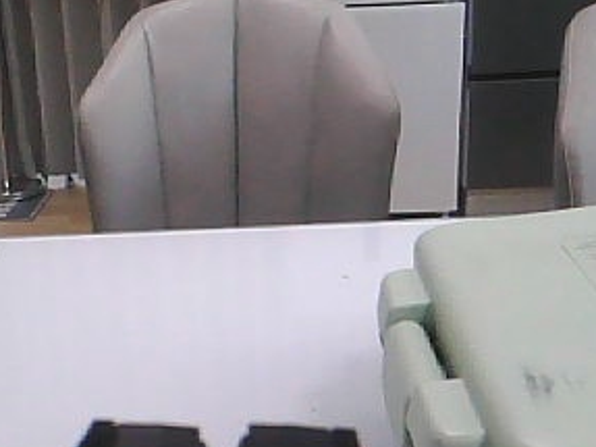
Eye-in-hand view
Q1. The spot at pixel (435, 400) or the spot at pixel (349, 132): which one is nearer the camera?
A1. When the spot at pixel (435, 400) and the spot at pixel (349, 132) are compared by distance to the camera, the closer is the spot at pixel (435, 400).

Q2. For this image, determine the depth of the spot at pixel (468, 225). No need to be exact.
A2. The spot at pixel (468, 225) has a depth from the camera of 22 in.

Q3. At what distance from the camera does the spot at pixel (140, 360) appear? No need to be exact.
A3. The spot at pixel (140, 360) has a depth from the camera of 26 in.

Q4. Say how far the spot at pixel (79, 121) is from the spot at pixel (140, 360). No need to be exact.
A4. The direct distance between the spot at pixel (79, 121) and the spot at pixel (140, 360) works out to 36 in.

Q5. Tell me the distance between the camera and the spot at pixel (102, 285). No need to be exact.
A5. From where the picture was taken, the spot at pixel (102, 285) is about 31 in away.

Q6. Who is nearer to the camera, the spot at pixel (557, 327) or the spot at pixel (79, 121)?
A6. Comparing the spot at pixel (557, 327) and the spot at pixel (79, 121), the smaller distance from the camera belongs to the spot at pixel (557, 327).

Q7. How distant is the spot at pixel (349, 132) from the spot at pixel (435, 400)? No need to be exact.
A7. The distance of the spot at pixel (435, 400) from the spot at pixel (349, 132) is about 45 in.

